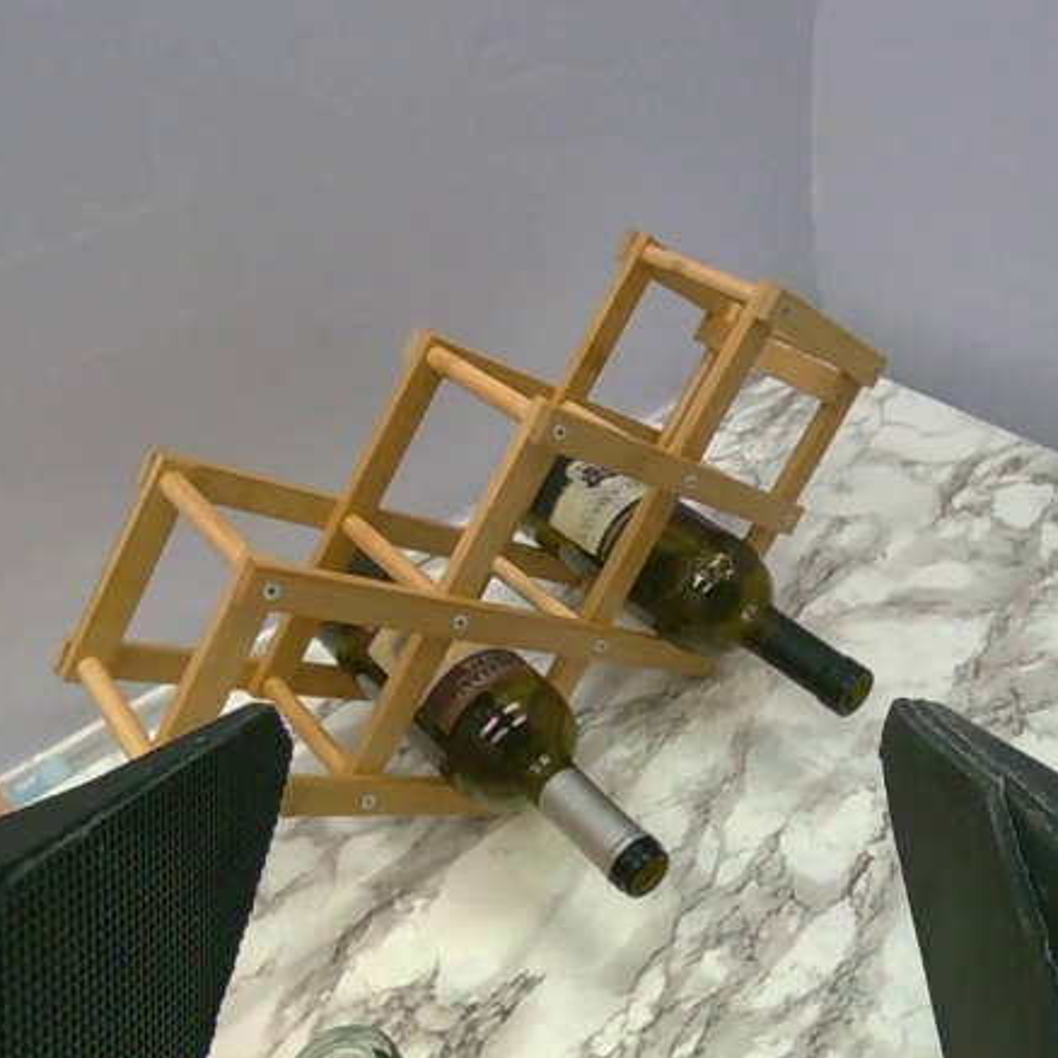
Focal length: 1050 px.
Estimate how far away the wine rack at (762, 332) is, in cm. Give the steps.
Actual size ≈ 46.6 cm
Edge pixels: (108, 724), (881, 371)
Apparent size = √((881 - 108)² + (724 - 371)²) = 850 px
Distance from the camera = focal length × actual size / apparent size = 1050 × 46.6 / 850 = 57.6 cm
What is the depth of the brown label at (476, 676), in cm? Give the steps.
Actual size ≈ 5.6 cm
Edge pixels: (423, 719), (508, 651)
Apparent size = √((508 - 423)² + (719 - 651)²) = 109 px
Distance from the camera = focal length × actual size / apparent size = 1050 × 5.6 / 109 = 53.9 cm
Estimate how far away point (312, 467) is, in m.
0.731
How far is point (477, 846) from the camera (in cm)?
60.1
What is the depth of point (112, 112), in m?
0.550
